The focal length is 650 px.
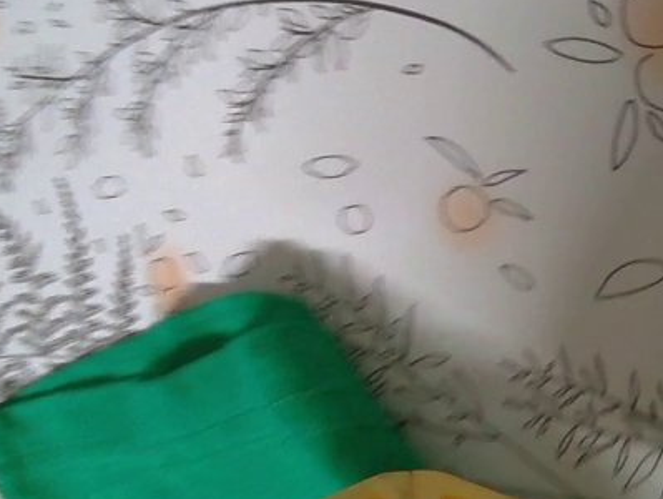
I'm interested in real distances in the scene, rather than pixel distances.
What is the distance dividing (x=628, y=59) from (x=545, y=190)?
0.074ft

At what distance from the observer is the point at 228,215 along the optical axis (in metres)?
0.141

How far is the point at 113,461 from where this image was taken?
6.53 inches

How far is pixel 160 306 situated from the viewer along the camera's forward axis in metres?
0.158

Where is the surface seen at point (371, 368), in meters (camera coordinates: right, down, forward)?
(0.008, 0.023, 0.124)

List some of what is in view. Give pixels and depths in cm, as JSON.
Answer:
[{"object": "green sleeve", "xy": [183, 439], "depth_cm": 14.7}]

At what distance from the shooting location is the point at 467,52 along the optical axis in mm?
105

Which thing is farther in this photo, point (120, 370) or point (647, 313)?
point (120, 370)

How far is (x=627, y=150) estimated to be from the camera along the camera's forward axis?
0.300ft

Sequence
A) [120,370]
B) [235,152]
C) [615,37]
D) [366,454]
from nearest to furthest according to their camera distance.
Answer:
[615,37]
[366,454]
[235,152]
[120,370]

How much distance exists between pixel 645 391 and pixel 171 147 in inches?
4.29

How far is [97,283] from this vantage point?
0.562 feet

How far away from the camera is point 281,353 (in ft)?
0.409

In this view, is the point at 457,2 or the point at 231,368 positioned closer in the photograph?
the point at 457,2

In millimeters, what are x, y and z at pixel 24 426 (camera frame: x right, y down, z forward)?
(-86, 50, 191)

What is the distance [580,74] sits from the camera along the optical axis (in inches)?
3.71

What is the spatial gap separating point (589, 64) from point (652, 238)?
28mm

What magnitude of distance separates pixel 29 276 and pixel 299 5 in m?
0.115
